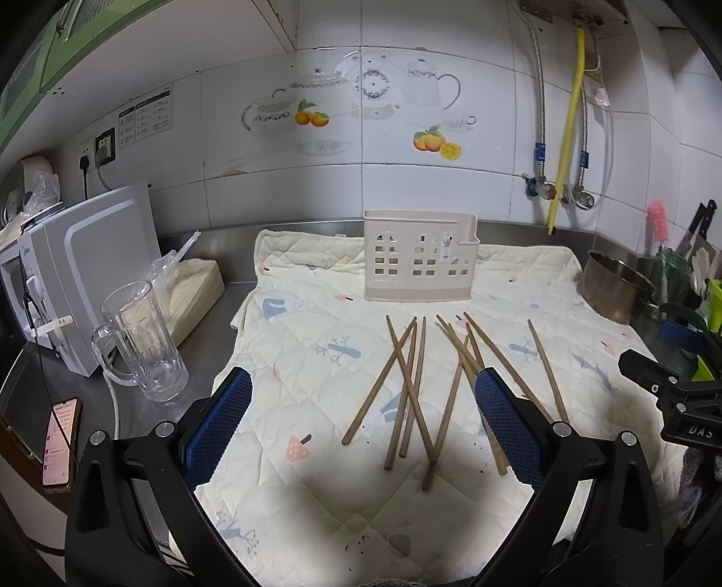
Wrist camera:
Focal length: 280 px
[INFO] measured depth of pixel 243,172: 0.48 m
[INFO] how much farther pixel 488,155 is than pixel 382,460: 0.27 m
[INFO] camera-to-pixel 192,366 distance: 0.33 m
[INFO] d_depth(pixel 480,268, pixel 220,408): 0.48 m
